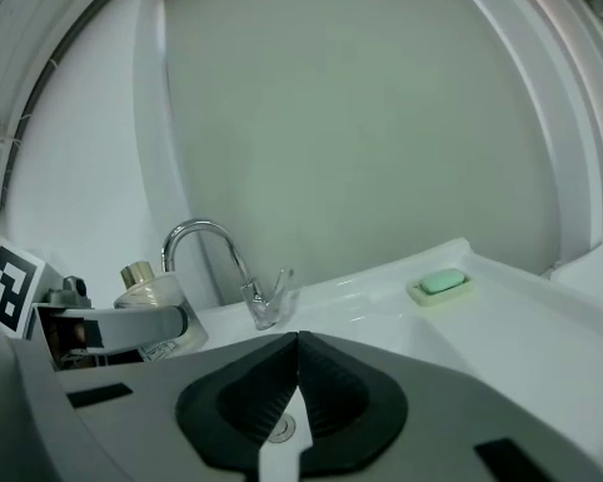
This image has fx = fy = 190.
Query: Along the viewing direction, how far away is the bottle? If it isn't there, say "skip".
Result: It's 13.3 cm away.
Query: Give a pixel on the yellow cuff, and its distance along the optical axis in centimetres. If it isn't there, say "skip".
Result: skip
